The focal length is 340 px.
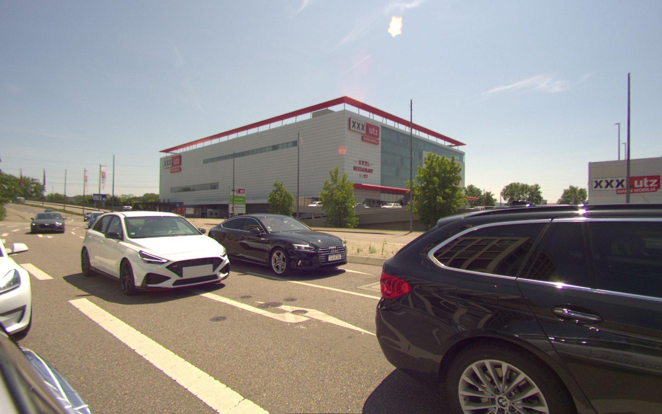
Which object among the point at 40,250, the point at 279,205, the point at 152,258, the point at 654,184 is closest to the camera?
the point at 152,258

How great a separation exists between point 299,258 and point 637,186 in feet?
109

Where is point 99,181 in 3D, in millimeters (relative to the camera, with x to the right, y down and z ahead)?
(-48955, -5027, 74279)

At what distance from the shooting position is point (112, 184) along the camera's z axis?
61146 millimetres

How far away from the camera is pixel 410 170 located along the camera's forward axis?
100 feet

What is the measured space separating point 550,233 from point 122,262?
6.56 metres

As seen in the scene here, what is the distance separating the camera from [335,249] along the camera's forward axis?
7.81m

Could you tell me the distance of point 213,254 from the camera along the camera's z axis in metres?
6.58

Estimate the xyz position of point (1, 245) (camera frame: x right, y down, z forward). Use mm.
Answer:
(-4406, 520, 4676)

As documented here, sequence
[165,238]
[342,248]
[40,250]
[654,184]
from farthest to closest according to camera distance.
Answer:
1. [654,184]
2. [40,250]
3. [342,248]
4. [165,238]

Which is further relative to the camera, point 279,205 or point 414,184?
point 279,205

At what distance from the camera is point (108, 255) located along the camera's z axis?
6677mm

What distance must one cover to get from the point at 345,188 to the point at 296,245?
3536 centimetres

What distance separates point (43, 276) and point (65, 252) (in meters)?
5.79

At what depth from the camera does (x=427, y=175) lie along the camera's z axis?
33.7 m

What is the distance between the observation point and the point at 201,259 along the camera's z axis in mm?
6568

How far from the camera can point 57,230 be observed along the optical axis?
77.2 ft

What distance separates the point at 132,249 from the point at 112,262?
0.96 meters

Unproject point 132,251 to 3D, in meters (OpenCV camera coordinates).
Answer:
(-3.40, 0.78, 6.04)

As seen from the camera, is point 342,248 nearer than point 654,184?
Yes

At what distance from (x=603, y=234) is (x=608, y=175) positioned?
35.7 meters

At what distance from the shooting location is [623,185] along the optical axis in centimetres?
2871

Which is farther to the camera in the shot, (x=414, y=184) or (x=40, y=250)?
(x=414, y=184)
